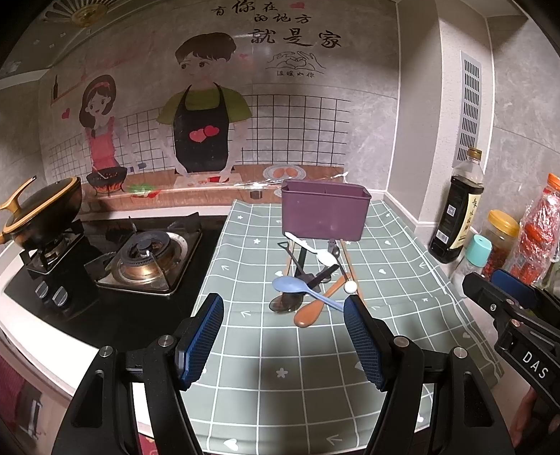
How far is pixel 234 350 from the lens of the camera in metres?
0.247

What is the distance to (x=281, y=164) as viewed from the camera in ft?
1.911

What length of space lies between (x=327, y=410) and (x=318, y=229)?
35.4 centimetres

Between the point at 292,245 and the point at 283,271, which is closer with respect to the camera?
the point at 283,271

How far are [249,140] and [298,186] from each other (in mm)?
189

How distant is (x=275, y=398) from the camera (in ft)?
0.627

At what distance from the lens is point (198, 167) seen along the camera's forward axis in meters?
0.580

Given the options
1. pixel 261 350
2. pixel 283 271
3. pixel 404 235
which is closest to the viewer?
pixel 261 350

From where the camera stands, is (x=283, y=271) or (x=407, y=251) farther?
(x=407, y=251)

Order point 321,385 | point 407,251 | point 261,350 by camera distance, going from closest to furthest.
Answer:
point 321,385 < point 261,350 < point 407,251

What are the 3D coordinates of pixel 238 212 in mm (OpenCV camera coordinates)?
(-106, -38, 557)

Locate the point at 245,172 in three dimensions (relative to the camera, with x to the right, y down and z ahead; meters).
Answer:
(-0.095, -0.152, 0.593)

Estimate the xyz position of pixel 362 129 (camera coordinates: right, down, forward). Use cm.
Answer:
(22.2, -26.8, 52.9)

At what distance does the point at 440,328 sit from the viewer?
25.0 cm

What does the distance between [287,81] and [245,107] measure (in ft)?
0.422

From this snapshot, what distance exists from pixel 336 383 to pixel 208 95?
0.648m

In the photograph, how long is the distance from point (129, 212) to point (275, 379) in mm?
670

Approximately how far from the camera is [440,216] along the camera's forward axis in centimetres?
43.7

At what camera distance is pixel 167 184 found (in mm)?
599

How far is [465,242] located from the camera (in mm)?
399

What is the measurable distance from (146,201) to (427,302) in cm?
77.2

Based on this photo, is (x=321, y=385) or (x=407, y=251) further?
(x=407, y=251)

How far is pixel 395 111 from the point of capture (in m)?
0.493
